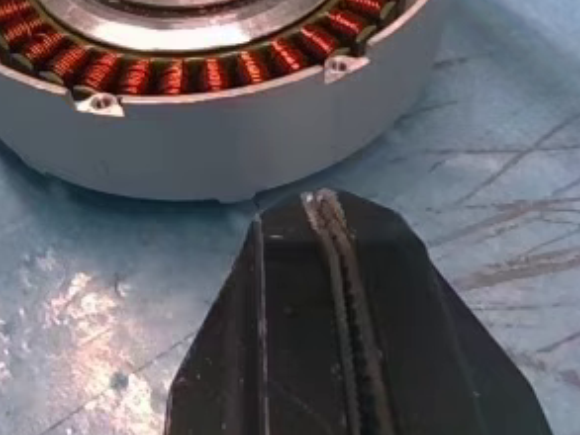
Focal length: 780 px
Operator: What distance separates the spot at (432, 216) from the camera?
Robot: ~5.5 inches
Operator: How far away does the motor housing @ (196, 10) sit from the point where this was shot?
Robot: ~5.0 inches
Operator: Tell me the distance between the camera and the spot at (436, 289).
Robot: ~3.1 inches
